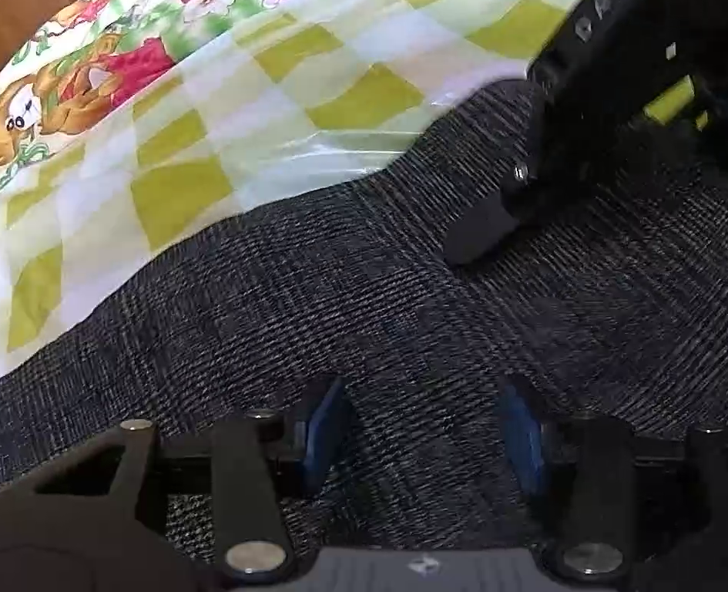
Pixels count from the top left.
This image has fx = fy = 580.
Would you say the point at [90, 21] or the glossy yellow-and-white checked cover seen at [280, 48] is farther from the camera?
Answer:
The point at [90, 21].
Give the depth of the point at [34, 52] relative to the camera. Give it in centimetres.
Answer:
It's 84.6 centimetres away.
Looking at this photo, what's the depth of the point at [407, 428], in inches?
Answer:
The point at [407, 428] sits about 6.0 inches away.
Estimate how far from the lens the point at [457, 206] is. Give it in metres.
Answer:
The camera is 0.200 metres from the point at [457, 206].
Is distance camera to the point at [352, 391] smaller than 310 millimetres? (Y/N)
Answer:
Y
